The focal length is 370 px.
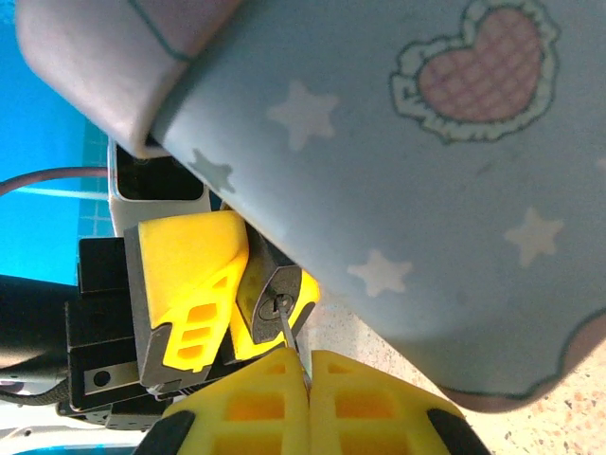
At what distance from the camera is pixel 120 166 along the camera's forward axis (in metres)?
0.17

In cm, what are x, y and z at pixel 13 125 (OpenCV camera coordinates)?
(-54.1, -19.7, 68.3)

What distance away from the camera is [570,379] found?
12.9 centimetres

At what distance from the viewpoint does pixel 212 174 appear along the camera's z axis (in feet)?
0.17

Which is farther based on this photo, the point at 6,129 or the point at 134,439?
the point at 6,129

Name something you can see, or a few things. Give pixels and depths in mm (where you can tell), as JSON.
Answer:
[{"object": "tin", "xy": [426, 171], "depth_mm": 46}, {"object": "key", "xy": [285, 331]}, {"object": "padlock", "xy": [270, 302], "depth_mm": 107}]

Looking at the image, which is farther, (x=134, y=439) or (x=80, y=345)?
(x=134, y=439)

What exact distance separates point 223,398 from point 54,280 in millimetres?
782

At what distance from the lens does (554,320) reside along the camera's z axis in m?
0.05

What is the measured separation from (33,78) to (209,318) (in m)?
0.81

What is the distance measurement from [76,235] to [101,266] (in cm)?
65.2

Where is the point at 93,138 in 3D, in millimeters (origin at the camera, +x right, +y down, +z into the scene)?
(-409, -179, 713)

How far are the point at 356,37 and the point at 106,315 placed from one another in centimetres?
15.1

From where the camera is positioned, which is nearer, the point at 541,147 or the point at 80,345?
the point at 541,147

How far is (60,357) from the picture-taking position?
0.654 feet

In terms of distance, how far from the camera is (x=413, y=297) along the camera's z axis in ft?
0.17

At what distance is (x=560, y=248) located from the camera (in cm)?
4.7

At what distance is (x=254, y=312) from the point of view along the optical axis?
0.355ft
